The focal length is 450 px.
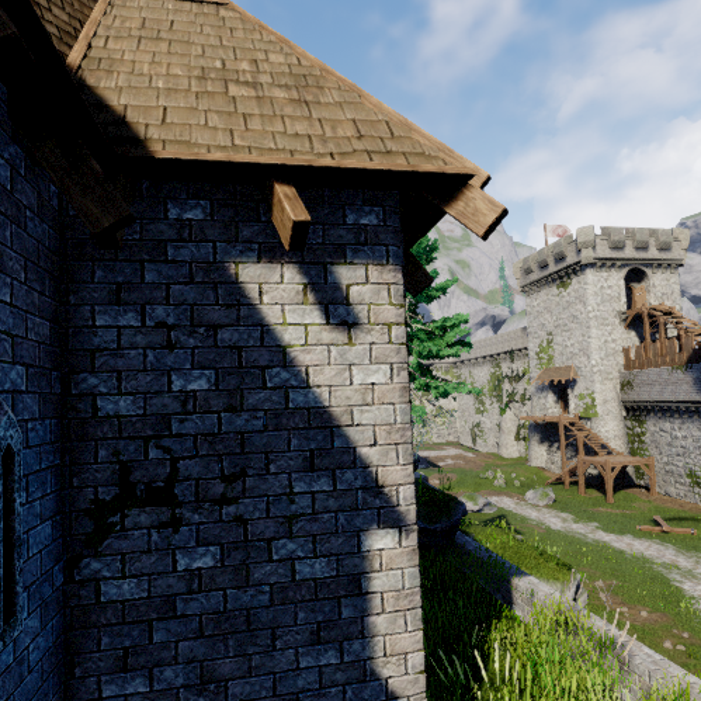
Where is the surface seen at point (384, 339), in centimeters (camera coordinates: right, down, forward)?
(30, -9, 421)

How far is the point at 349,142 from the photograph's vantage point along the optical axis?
4008 mm

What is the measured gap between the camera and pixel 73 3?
4902 mm

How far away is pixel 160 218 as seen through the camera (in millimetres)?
3903

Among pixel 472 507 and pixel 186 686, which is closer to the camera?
pixel 186 686

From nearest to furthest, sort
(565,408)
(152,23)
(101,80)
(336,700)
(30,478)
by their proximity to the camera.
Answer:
(30,478), (336,700), (101,80), (152,23), (565,408)

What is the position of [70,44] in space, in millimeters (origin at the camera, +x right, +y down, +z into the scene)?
(-2702, -2936, 4405)

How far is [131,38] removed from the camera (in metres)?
4.80

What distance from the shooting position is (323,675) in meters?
3.74

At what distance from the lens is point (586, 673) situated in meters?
6.01

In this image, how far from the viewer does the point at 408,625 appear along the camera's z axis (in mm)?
3948

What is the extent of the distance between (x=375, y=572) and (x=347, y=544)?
1.21 feet

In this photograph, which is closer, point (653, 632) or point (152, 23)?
point (152, 23)

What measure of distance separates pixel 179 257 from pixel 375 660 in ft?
13.0

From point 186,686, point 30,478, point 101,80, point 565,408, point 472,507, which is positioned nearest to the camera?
point 30,478

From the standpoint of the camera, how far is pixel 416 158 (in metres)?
4.06

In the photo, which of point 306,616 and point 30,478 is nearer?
point 30,478

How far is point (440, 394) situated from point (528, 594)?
6.35 metres

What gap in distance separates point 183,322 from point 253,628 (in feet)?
8.81

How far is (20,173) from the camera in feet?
10.1

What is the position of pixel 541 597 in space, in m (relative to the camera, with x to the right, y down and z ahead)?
(3.81, 4.97, 8.89)

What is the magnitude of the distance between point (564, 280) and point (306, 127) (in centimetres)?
4650

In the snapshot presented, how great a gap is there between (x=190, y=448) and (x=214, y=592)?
4.01ft
